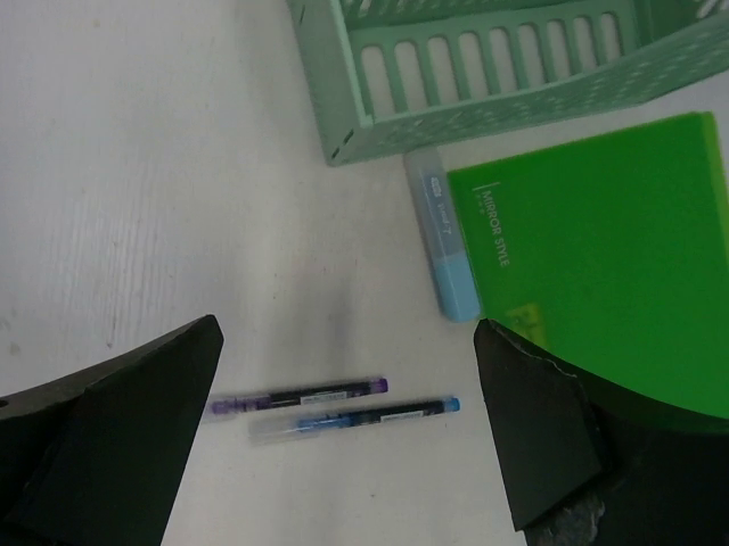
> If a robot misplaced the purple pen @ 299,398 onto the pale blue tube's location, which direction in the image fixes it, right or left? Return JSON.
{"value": "left"}
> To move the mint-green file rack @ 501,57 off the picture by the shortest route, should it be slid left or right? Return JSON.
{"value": "right"}
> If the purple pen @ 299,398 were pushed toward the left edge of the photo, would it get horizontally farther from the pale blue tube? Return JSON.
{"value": "yes"}
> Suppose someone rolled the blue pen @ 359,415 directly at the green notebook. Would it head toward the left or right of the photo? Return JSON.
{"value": "right"}
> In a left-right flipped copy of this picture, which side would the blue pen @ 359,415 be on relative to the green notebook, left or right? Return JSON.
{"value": "right"}
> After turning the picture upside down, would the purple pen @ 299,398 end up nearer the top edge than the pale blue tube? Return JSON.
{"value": "yes"}
